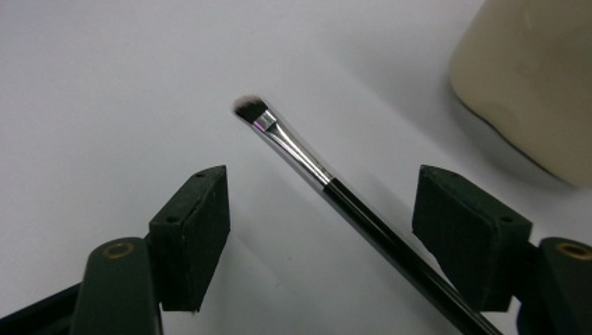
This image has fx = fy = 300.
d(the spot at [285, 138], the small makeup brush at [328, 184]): 2.6 cm.
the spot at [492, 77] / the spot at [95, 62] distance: 16.5 cm.
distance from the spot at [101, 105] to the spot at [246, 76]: 6.3 cm.
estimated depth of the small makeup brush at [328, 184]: 11.6 cm.
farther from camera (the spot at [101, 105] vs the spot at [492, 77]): The spot at [101, 105].
